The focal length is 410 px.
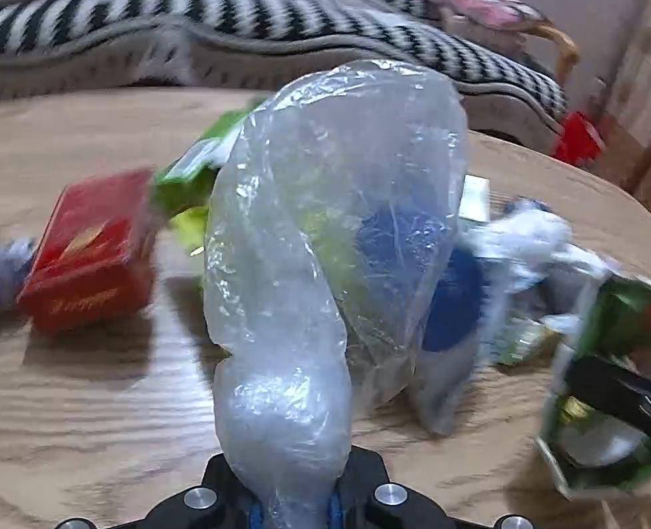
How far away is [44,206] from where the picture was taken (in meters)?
0.198

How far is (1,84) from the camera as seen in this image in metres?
0.513

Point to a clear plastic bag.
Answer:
(327, 245)

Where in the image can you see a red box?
(90, 248)

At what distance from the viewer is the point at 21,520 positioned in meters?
0.087

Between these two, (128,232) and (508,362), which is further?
(508,362)

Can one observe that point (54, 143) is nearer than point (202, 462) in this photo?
No

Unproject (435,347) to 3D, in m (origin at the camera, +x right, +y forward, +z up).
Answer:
(0.041, 0.147, -0.030)

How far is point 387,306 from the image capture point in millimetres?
118

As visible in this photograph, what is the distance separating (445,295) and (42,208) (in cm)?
21.9

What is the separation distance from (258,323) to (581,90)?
96.37 inches

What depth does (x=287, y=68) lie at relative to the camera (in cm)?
69.8

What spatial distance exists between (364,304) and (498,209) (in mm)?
252

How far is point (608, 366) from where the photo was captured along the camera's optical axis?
121 millimetres

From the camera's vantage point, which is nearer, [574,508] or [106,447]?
[106,447]

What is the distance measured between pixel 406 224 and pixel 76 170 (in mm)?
222

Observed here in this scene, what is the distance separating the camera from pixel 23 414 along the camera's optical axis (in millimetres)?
115

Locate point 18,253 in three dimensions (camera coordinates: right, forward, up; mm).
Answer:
(-134, 144, 9)

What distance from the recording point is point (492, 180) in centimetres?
36.5

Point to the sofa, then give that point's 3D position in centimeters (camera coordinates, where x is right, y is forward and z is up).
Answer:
(220, 28), at (-17.2, 62.3, 42.3)
